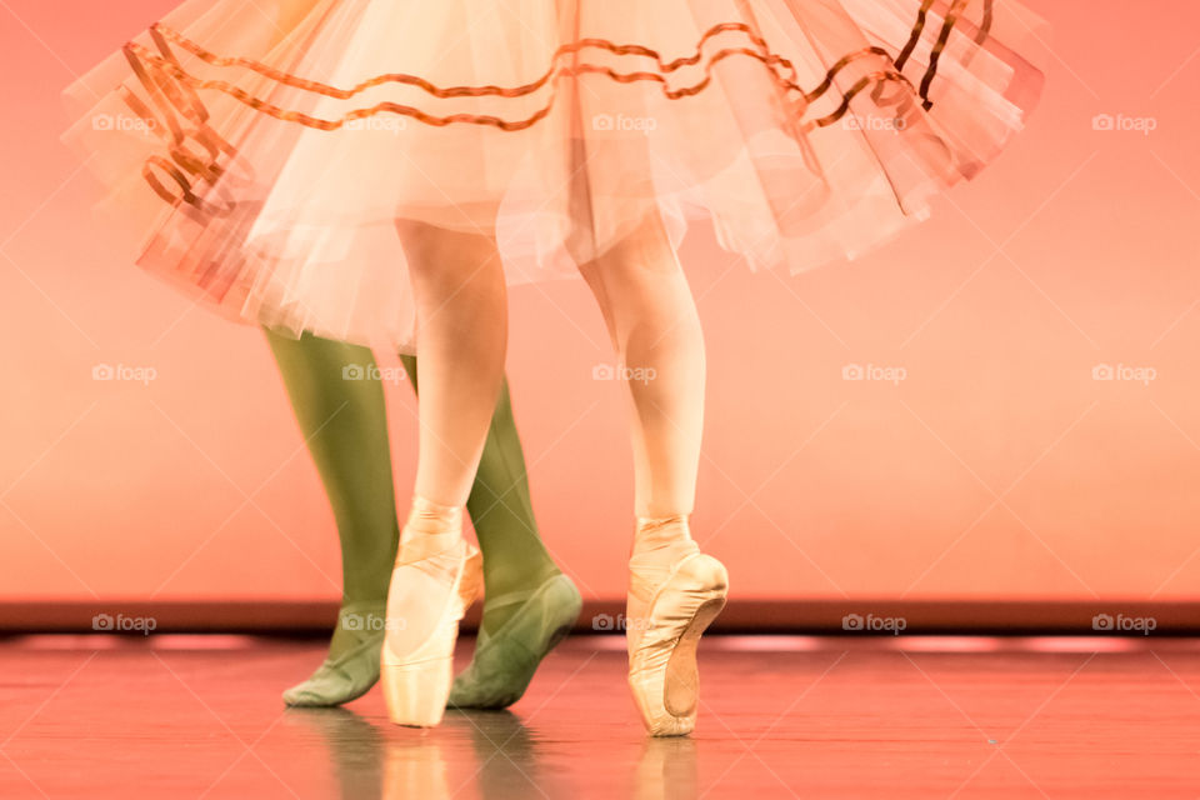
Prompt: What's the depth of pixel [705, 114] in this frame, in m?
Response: 2.11 m

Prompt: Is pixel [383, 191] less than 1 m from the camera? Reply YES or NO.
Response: NO

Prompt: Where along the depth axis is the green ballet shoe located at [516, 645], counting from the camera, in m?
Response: 2.36 m

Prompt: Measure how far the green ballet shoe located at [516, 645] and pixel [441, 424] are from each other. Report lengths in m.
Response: 0.30 m

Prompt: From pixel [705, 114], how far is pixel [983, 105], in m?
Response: 0.31 m

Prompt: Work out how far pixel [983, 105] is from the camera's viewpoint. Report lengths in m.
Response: 2.22 m

